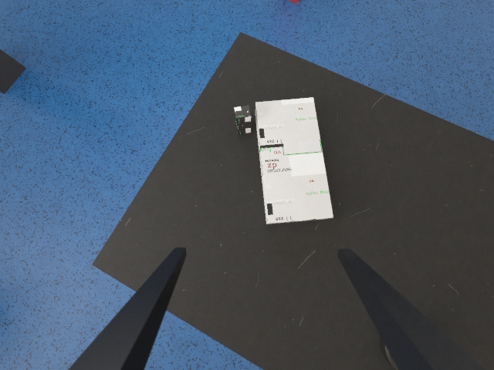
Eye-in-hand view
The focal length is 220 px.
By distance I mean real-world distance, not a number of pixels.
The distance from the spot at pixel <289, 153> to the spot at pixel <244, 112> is 11.6 cm.
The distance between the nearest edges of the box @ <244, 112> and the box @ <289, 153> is 1.3 cm.
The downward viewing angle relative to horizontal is 78°.
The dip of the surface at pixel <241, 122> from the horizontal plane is 90°.
